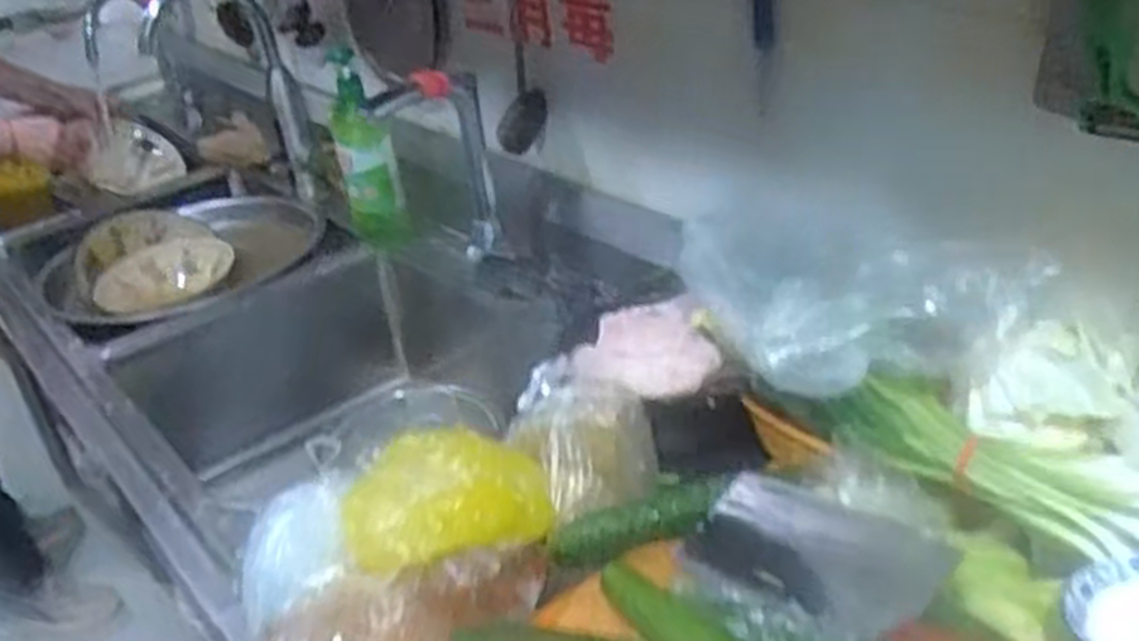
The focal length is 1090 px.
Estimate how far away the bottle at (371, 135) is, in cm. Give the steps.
Edge pixels: (338, 45), (387, 244)
Real size ≈ 29.0 cm
Size in the image = sqrt((387 - 338)^2 + (244 - 45)^2) = 205 px
Distance from the camera = focal length * real size / size in the image = 1090 * 29.0 / 205 = 154.2 cm
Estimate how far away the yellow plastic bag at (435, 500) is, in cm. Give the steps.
Edge pixels: (340, 524), (548, 477)
Real size ≈ 17.0 cm
Size in the image = sqrt((548 - 340)^2 + (524 - 477)^2) = 213 px
Distance from the camera = focal length * real size / size in the image = 1090 * 17.0 / 213 = 87.0 cm
